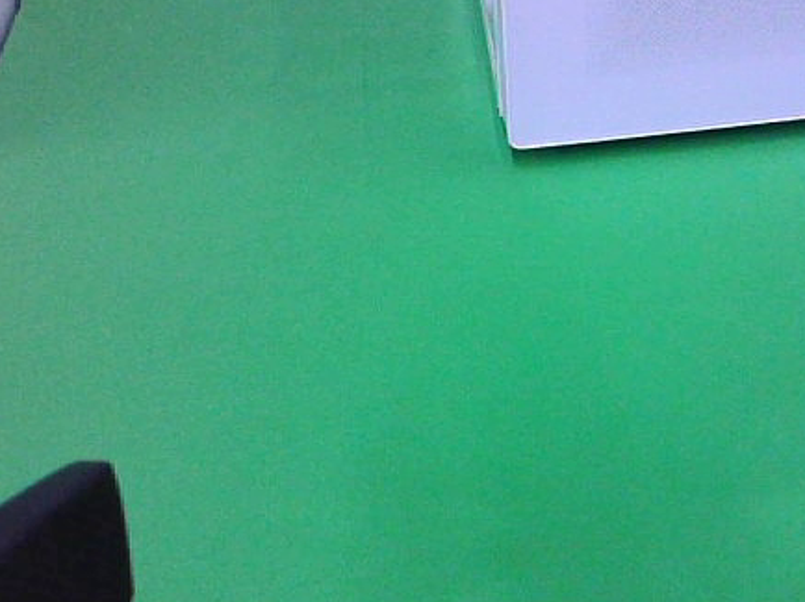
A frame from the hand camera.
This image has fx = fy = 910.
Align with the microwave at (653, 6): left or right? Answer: right
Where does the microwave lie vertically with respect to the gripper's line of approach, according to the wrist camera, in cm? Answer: 3.9 up
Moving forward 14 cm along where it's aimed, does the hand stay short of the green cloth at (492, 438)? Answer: Yes
